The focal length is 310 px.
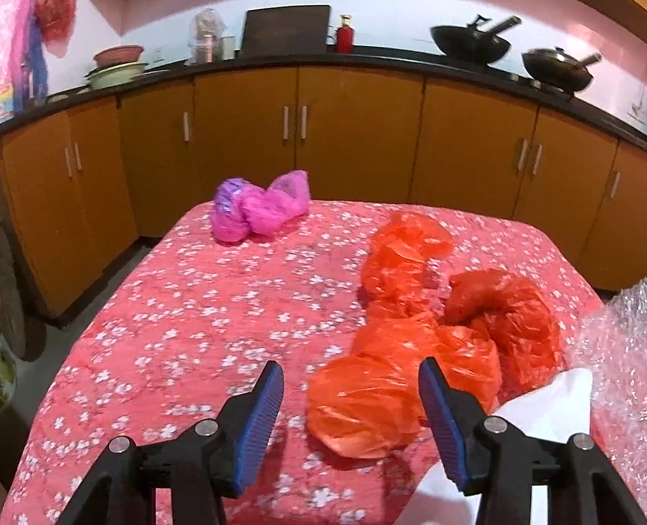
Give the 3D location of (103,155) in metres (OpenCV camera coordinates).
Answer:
(-0.881, -0.441, 0.963)

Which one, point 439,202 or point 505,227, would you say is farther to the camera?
point 439,202

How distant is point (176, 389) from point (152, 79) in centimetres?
118.2

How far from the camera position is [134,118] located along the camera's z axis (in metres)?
0.990

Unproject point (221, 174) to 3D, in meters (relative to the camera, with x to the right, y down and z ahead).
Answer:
(-0.376, -0.324, 1.070)

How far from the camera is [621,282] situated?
0.958 m

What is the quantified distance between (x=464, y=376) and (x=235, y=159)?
41.69 inches

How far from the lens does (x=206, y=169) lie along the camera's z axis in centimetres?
106.9

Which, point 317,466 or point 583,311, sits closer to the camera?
point 317,466

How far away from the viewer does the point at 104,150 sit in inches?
37.78

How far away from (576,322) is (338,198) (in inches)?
34.74

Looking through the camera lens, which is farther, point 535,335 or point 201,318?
point 201,318

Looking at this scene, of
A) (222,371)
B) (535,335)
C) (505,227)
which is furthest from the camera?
(505,227)

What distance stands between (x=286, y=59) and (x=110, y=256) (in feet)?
3.356

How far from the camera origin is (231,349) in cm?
22.2

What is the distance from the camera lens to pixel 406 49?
1.175 m

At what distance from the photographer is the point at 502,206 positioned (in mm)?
945

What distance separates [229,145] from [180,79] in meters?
0.332

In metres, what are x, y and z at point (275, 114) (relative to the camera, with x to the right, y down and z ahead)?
(-0.163, -0.480, 0.927)

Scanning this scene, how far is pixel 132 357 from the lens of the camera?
206 mm

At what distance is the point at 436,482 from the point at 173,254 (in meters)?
0.339

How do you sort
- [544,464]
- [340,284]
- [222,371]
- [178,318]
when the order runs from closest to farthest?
[544,464] < [222,371] < [178,318] < [340,284]

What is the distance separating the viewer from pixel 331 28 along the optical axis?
1.181m
